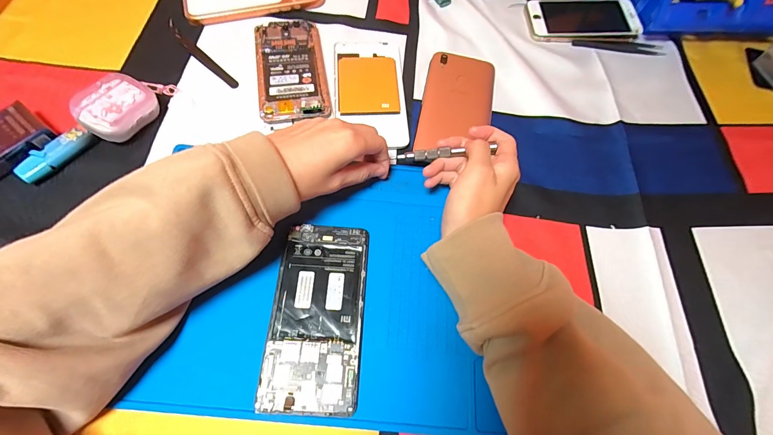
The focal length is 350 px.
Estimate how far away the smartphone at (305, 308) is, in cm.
28.9
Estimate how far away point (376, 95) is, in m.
0.388
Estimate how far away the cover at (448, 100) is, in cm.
38.4
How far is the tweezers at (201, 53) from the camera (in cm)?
39.6
